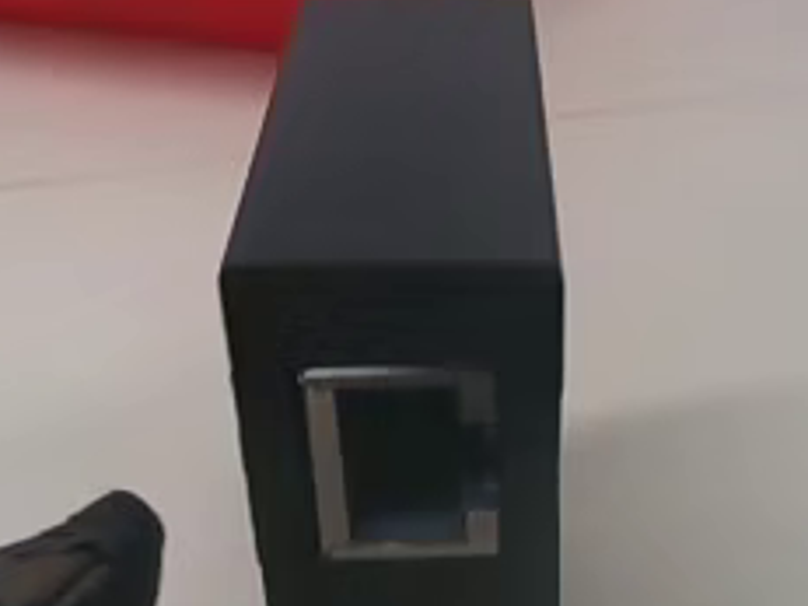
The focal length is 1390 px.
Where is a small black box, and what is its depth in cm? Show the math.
Position in the image: (393, 285)
Edge pixels: (243, 446), (557, 446)
Apparent size = 557 − 243 = 314 px
Real size ≈ 2.0 cm
Distance = focal length × real size / apparent size = 1390 × 2.0 / 314 = 8.9 cm
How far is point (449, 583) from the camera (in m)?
0.091
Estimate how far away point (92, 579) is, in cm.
9.1
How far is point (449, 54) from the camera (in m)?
0.114
